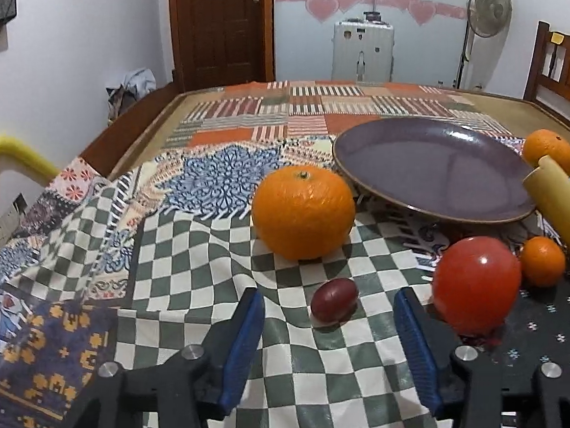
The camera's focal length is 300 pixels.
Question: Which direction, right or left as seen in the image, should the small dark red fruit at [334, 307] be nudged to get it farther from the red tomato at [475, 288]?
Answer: left

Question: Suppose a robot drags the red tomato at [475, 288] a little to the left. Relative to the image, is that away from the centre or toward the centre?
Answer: toward the centre

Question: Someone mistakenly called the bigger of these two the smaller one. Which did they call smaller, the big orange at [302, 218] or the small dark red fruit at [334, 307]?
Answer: the big orange

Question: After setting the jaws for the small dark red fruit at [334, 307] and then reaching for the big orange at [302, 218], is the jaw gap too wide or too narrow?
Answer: too narrow

